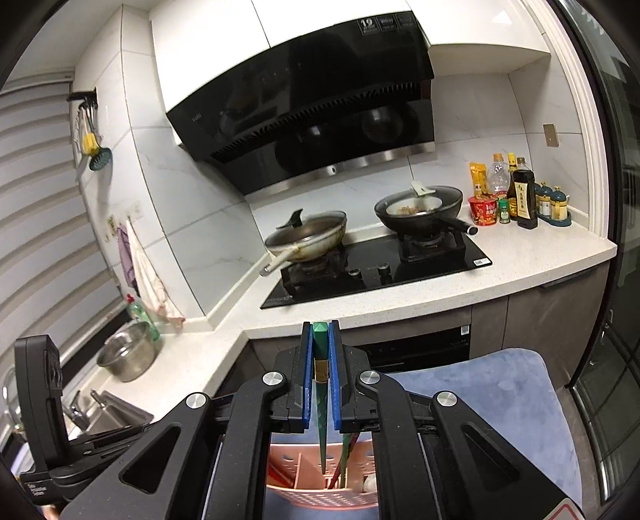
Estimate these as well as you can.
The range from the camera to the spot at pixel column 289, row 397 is 74 mm.
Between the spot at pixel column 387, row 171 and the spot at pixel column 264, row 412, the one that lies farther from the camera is the spot at pixel column 387, row 171.
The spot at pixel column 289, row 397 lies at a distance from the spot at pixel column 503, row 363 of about 502 mm.
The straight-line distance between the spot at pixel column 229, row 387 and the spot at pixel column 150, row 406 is 247 mm.
